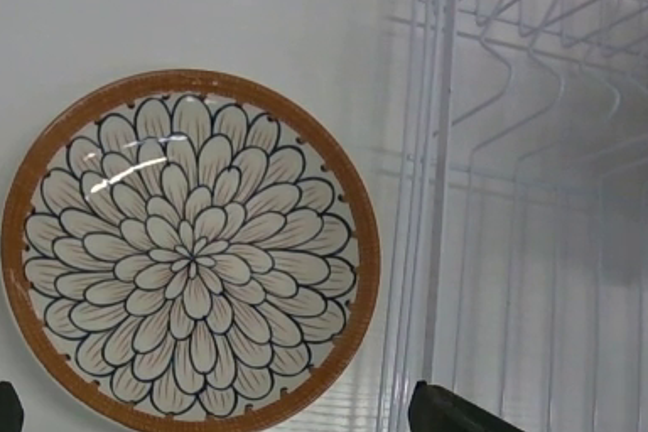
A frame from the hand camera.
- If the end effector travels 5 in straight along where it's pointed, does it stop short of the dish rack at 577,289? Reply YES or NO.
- YES
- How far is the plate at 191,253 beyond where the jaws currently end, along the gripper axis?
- 19.0 cm
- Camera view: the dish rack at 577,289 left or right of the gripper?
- Right
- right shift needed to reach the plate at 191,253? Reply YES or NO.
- NO
